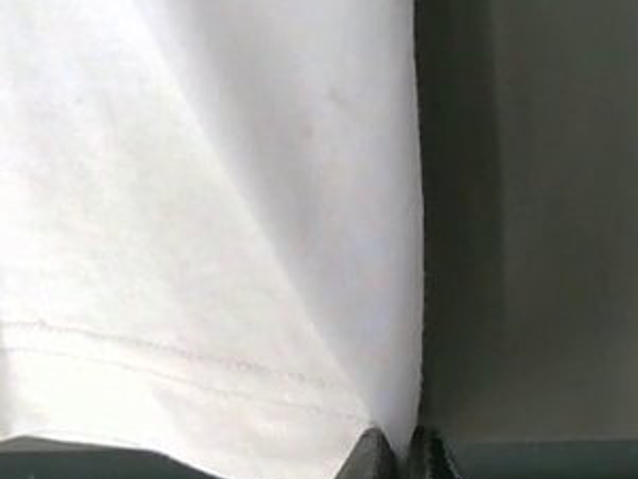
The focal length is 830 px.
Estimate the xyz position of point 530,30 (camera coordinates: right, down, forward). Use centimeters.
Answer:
(3.0, -2.9, 11.7)

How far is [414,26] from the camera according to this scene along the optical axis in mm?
122

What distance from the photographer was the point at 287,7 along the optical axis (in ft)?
0.40

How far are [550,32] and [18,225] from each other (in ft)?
0.32

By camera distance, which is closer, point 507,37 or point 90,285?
point 507,37

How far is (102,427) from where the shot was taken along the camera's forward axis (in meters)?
0.17

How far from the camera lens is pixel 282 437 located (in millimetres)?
157

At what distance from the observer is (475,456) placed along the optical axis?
15.5 centimetres

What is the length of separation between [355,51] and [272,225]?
32 millimetres

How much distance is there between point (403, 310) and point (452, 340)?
13mm

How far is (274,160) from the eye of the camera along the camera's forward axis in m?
0.13

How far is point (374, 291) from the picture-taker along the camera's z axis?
0.14 m

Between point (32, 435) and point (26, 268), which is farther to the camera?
point (32, 435)

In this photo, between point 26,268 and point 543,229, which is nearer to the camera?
point 543,229

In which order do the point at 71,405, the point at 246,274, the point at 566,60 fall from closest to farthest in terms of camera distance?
the point at 566,60, the point at 246,274, the point at 71,405

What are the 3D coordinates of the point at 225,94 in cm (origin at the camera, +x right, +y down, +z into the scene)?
(-1.3, -2.1, 12.9)

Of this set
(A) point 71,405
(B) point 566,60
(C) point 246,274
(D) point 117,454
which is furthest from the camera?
(D) point 117,454

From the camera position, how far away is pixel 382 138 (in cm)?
12.4

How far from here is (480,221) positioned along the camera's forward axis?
0.13m

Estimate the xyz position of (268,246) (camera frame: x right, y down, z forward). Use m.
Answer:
(-0.008, 0.001, 0.141)

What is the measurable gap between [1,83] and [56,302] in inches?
1.62
